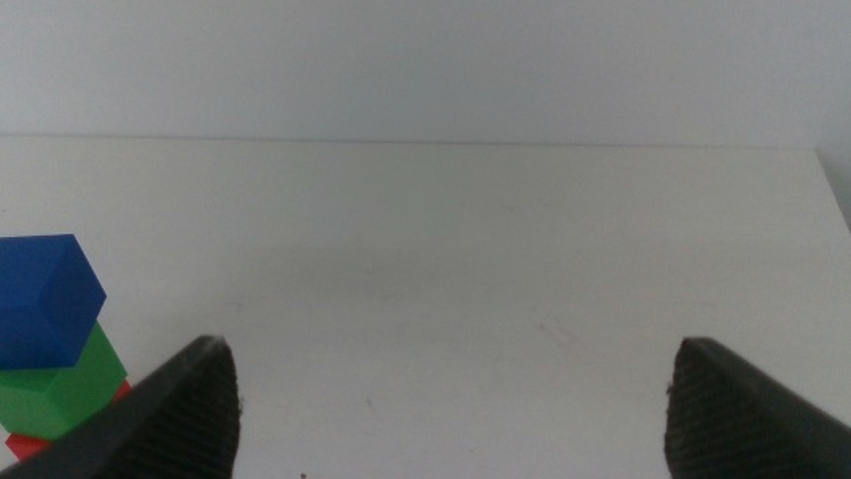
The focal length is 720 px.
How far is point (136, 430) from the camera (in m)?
0.08
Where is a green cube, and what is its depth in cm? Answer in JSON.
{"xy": [40, 401], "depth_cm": 37.3}
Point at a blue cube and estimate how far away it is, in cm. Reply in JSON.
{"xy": [23, 303], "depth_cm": 35.6}
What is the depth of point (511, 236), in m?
0.57
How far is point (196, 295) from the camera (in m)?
0.55
